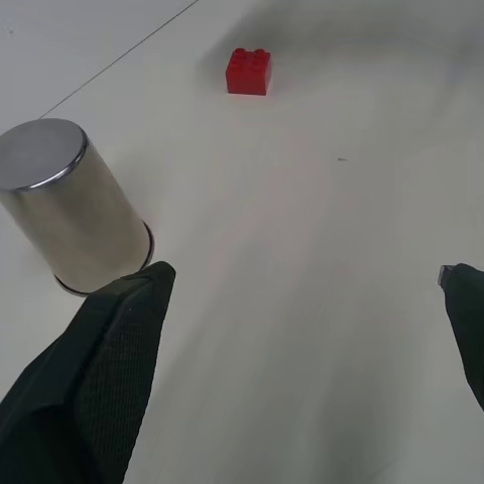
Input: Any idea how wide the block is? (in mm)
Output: 31 mm.
